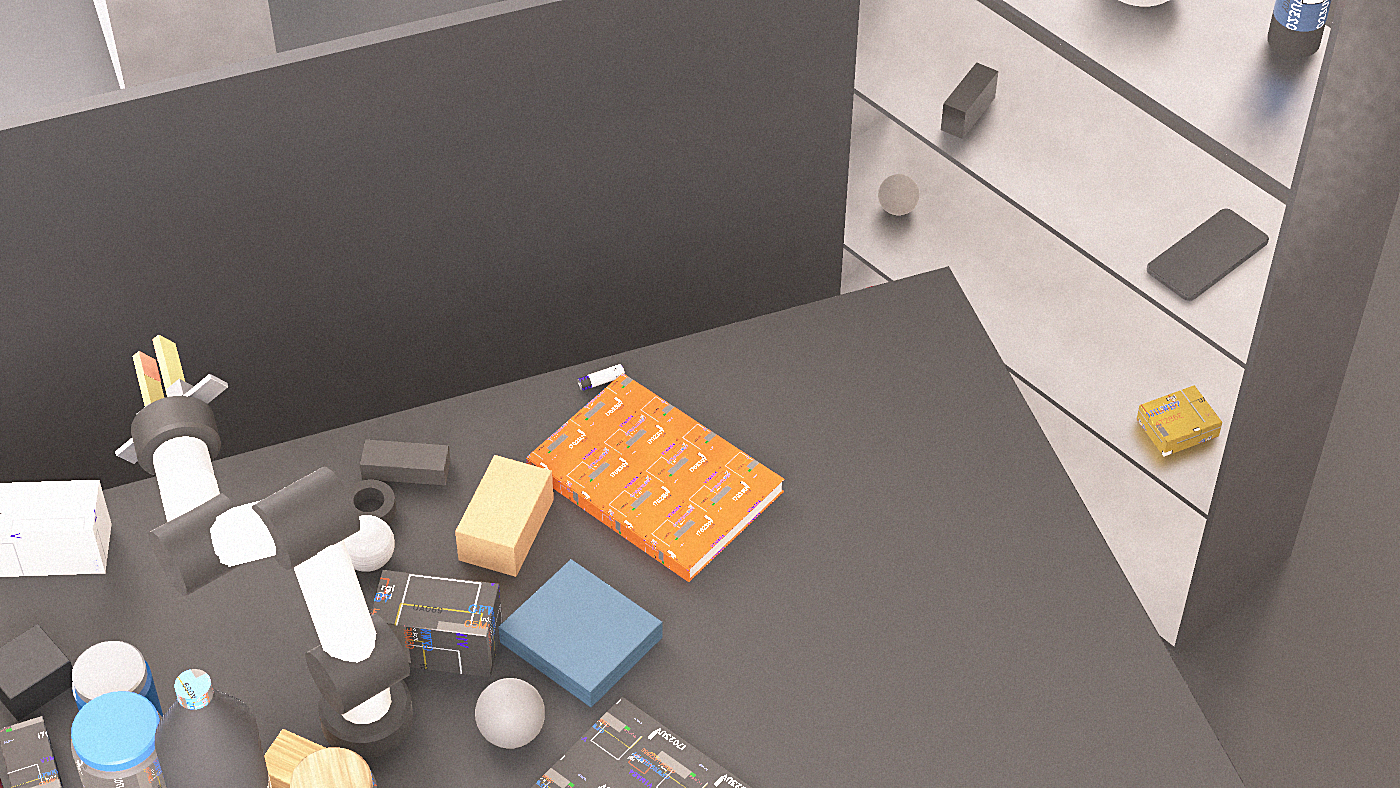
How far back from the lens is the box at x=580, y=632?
2.54 m from the camera.
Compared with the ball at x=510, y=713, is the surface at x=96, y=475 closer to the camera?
No
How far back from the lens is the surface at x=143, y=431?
Around 2.41 m.
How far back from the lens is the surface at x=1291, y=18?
Depth: 2.89 m.
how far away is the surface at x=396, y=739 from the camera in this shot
Estimated at 2.47 m.
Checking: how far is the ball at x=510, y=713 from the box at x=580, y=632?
Looks like 0.13 m.
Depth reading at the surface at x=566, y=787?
About 2.44 m.
